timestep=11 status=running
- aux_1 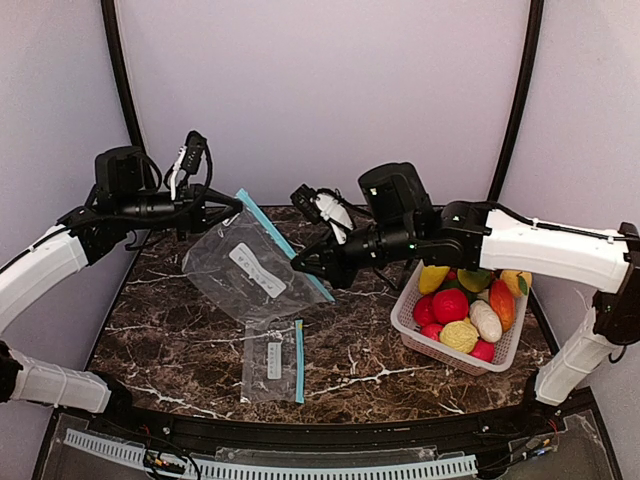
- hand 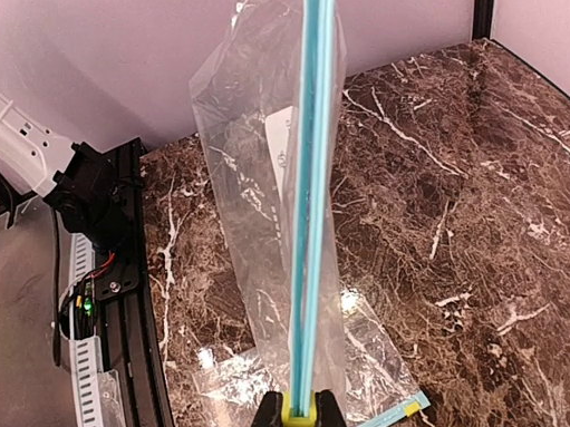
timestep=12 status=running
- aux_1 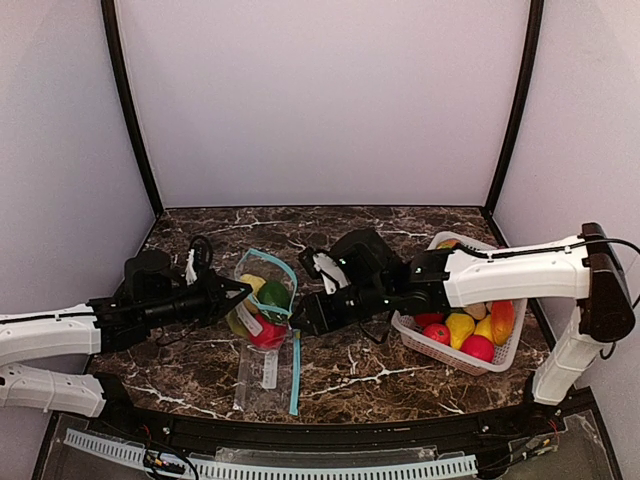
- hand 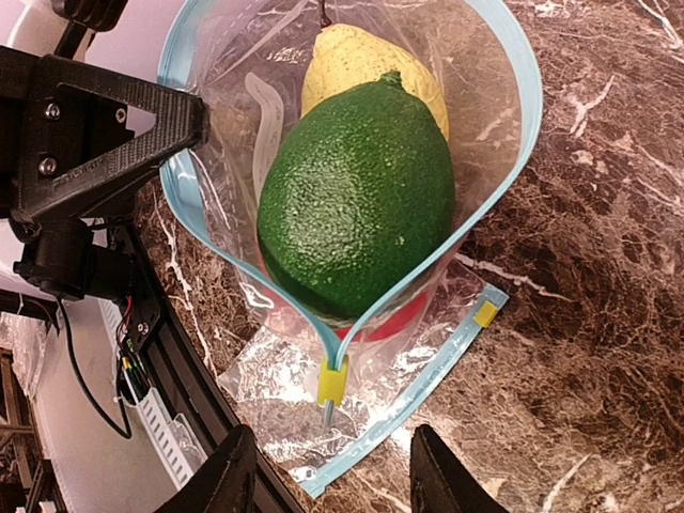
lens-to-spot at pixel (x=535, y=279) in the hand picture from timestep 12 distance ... 20.5 cm
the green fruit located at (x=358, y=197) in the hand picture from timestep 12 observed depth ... 10.8 cm
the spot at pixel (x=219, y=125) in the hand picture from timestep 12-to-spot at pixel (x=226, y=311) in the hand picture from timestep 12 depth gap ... 20.6 cm
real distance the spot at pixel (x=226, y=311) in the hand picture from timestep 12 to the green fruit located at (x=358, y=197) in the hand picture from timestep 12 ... 25.3 cm
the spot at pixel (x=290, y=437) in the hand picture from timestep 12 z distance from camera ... 26.1 cm
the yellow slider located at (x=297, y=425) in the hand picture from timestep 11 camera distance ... 7.8 cm
